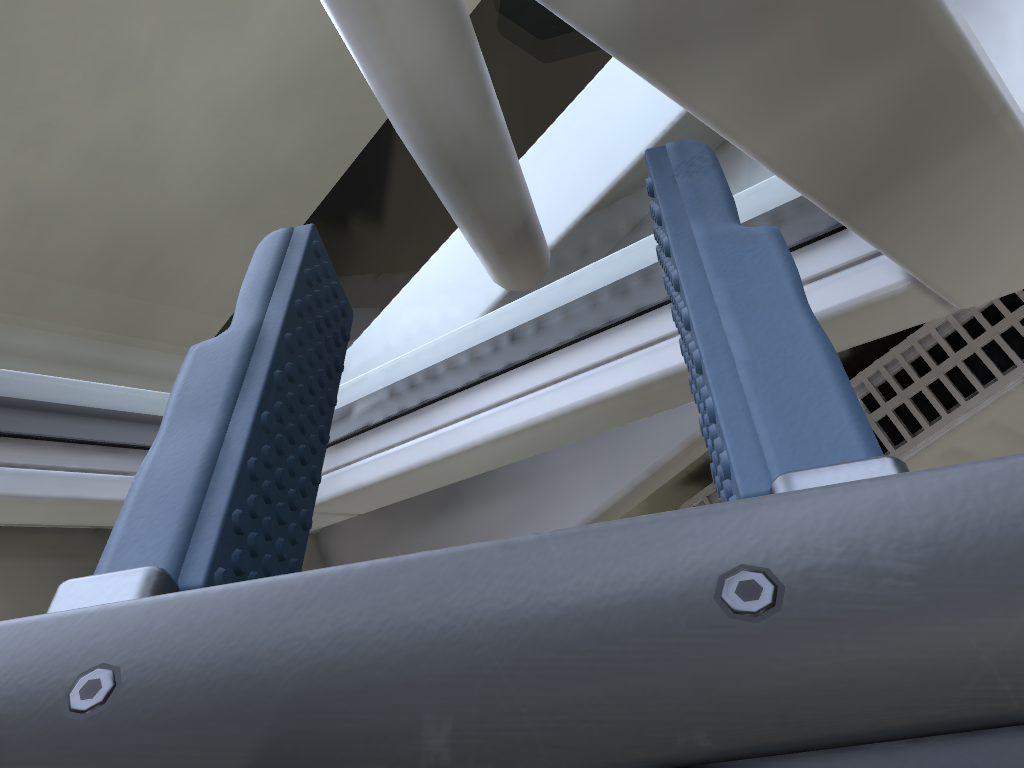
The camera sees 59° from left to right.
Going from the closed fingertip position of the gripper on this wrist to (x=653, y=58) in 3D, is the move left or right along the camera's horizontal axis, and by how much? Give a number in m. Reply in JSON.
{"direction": "right", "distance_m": 0.037}

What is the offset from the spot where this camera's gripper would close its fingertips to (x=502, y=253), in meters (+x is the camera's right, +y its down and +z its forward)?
(0.002, -0.001, 0.029)

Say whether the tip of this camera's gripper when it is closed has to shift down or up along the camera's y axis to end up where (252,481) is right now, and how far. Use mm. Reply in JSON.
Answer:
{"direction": "down", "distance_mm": 37}

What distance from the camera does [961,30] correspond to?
221 millimetres

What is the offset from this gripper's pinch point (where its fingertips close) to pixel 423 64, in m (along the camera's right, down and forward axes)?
(-0.008, -0.018, -0.033)

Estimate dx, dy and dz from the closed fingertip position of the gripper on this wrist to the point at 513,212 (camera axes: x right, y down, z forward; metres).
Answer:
(0.004, -0.007, 0.016)

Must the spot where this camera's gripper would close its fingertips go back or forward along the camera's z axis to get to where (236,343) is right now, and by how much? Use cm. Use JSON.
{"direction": "back", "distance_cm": 2.7}

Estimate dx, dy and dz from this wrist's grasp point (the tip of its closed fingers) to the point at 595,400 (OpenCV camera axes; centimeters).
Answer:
(4.8, 3.4, 32.5)

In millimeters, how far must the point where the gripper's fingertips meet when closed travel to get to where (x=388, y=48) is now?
43

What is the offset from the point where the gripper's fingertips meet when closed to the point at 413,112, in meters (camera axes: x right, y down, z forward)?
(-0.010, -0.014, -0.023)

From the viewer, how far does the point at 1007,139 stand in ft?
0.880

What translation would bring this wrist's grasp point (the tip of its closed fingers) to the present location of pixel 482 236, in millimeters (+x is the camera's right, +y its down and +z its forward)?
(-2, -3, 21)

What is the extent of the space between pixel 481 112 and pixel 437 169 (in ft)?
0.046

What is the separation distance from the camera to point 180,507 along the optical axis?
0.102 meters

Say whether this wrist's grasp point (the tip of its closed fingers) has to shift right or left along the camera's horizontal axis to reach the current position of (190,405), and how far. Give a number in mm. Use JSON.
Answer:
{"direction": "left", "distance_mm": 38}

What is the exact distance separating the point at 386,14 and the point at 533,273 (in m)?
0.092

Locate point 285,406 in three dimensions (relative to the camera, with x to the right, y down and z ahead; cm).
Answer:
(-3.1, 0.3, 12.2)

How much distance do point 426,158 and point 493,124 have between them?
0.012 meters

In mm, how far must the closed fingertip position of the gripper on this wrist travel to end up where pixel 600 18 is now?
70

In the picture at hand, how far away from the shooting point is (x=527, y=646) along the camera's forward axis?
6.3 cm
